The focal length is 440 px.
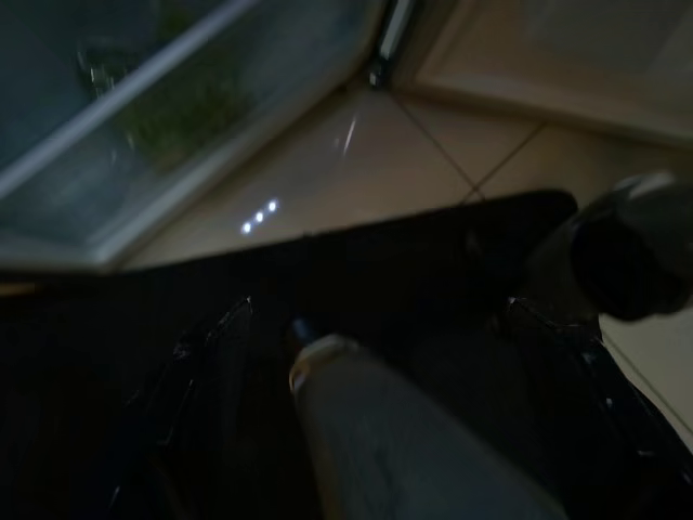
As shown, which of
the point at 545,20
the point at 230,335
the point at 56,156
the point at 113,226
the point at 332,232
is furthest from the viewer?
the point at 332,232

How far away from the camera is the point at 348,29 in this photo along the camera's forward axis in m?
0.579

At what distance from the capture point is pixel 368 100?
711 mm

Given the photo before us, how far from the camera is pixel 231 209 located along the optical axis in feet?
2.167

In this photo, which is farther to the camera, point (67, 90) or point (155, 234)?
point (155, 234)

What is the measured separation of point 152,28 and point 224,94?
103 mm

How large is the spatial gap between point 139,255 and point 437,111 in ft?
1.721

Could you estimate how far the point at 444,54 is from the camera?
0.555 meters

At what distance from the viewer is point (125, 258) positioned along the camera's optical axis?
0.585 metres

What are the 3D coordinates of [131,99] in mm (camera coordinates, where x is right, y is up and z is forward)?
(-179, 133, 353)

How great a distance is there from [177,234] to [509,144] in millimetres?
562

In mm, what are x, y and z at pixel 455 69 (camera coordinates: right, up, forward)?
(146, 260, 587)

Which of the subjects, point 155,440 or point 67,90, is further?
point 67,90

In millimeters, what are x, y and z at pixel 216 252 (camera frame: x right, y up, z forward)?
(-200, 11, 651)

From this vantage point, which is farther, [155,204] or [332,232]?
[332,232]

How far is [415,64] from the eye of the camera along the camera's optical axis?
59.1cm

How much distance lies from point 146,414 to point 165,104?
0.413m

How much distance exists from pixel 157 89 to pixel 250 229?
1.010ft

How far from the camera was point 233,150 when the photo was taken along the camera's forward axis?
575 mm

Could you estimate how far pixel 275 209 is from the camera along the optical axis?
0.671 meters

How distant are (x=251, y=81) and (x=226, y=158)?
0.344 ft

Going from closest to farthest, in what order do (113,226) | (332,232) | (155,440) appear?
(155,440)
(113,226)
(332,232)

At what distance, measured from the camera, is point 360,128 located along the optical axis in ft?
2.309
